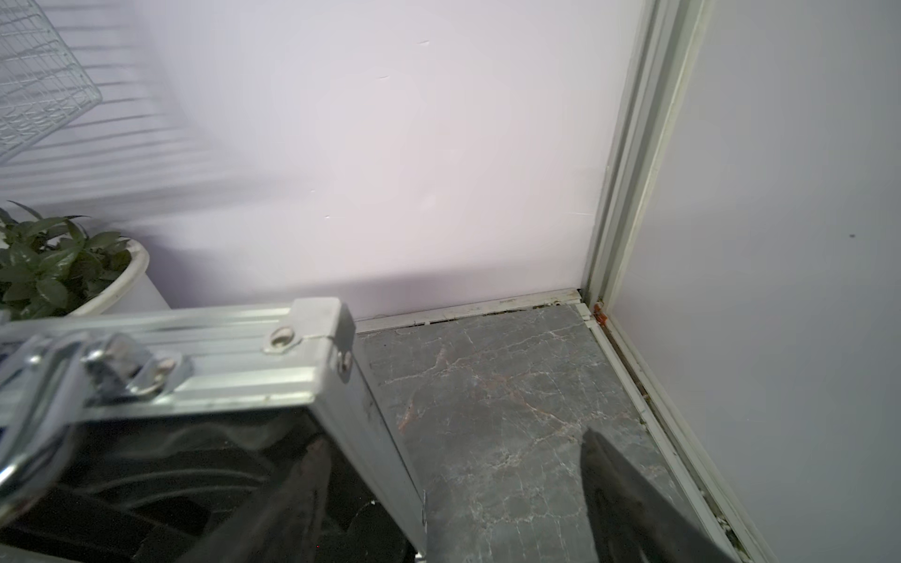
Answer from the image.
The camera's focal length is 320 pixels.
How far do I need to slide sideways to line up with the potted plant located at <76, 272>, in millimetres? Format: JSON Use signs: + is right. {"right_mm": -309}
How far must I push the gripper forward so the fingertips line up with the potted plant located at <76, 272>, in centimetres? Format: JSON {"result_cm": 16.7}
